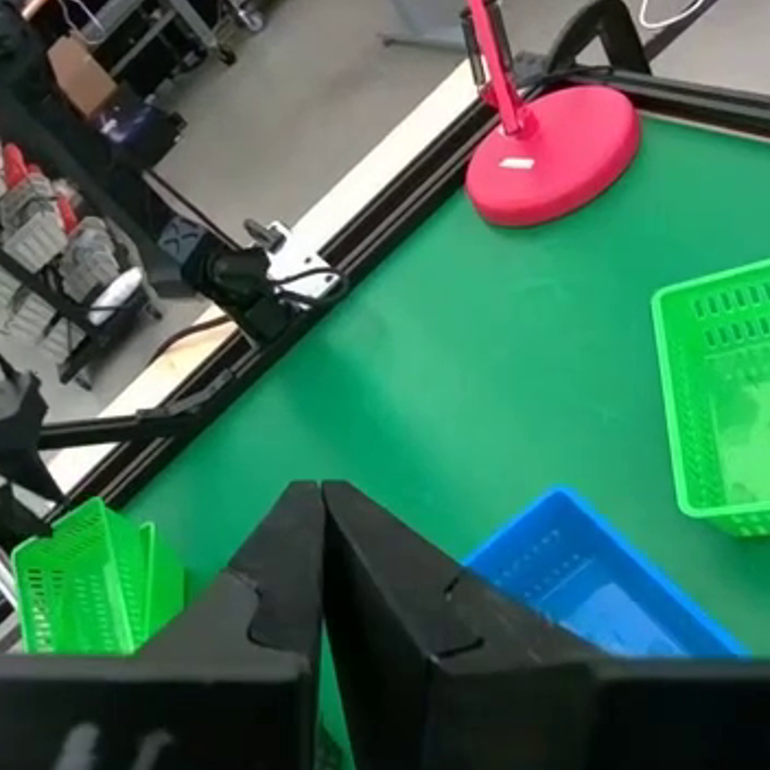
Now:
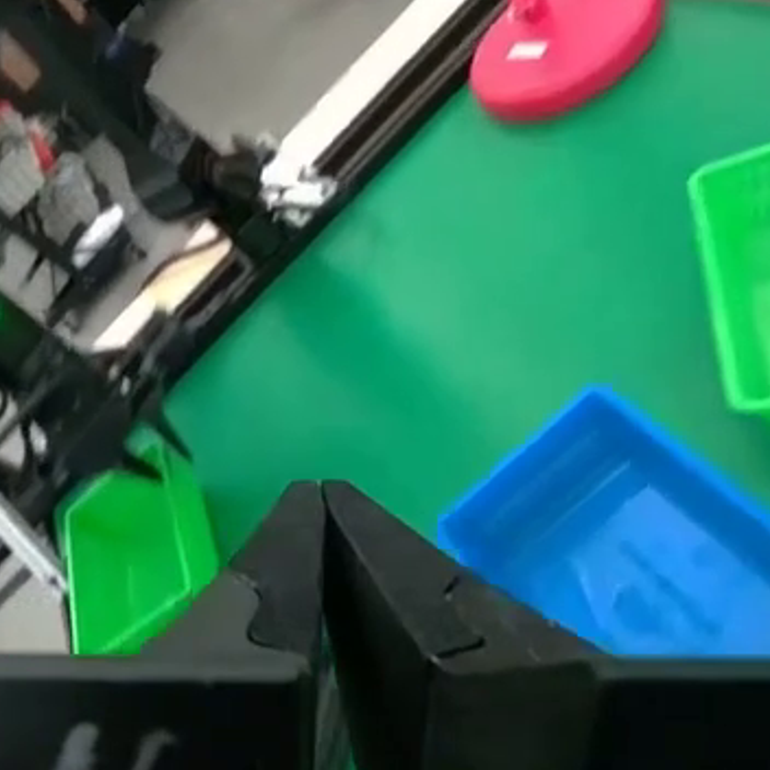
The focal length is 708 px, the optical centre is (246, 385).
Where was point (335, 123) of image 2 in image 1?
[339, 217]
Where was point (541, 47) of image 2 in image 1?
[529, 161]
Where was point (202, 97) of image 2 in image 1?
[224, 173]
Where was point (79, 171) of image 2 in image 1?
[101, 235]
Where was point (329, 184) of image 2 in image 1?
[331, 275]
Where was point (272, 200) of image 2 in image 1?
[277, 286]
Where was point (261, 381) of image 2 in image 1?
[260, 457]
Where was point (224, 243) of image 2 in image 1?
[232, 323]
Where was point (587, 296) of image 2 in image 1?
[564, 396]
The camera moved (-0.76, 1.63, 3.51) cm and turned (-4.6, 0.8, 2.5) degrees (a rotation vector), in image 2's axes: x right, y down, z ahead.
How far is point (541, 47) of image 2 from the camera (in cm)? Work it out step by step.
Match in image 1: (529, 161)
Lens distortion: small
Corrected for the turn = (529, 161) rotated by (4.6, -0.8, -2.5) degrees = (514, 86)
Shift in y = 86 - 47 = 39 px
Pixels from centre = 86 - 385 = -299 px
Depth = (focal length × move down - pixels from centre × move ahead) / shift = (708 × 1.63 - (-299) × 3.51) / 39 = (1154.04 - (-1049.49)) / 39 = 2203.53 / 39 = 56.5 cm
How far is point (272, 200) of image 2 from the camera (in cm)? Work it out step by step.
Match in image 1: (277, 286)
Lens distortion: small
Corrected for the turn = (277, 286) rotated by (4.6, -0.8, -2.5) degrees = (262, 226)
Shift in y = 226 - 200 = 26 px
Pixels from centre = 226 - 385 = -159 px
Depth = (focal length × move down - pixels from centre × move ahead) / shift = (708 × 1.63 - (-159) × 3.51) / 26 = (1154.04 - (-558.09)) / 26 = 1712.13 / 26 = 65.9 cm
